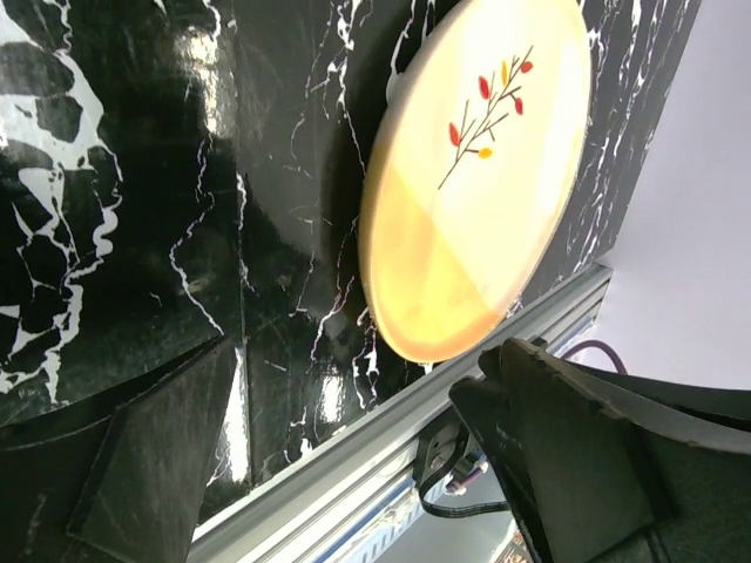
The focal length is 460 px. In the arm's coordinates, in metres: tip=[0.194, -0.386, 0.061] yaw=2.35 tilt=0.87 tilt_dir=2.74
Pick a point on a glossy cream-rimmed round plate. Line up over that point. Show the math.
Glossy cream-rimmed round plate: at (473, 164)
Going straight down, the gripper lands at: (275, 286)
Error right in the image ≈ 0.118 m
Error up in the image ≈ 0.024 m
Image right, in the arm's axes = (cos(yaw), sin(yaw)) = (cos(2.35), sin(2.35)) = (-0.703, 0.711)
Image up, in the arm's axes = (-sin(yaw), cos(yaw)) = (-0.711, -0.703)
Move = error right * image right + error up * image up = 0.118 * (-0.703, 0.711) + 0.024 * (-0.711, -0.703) = (-0.100, 0.067) m
Goal = tip + move = (0.194, -0.386) + (-0.100, 0.067) = (0.094, -0.319) m
Length of the move = sqrt((-0.100)^2 + 0.067^2) = 0.120 m
Lined up before moving (within 0.02 m)? 0.120 >= 0.02, so no
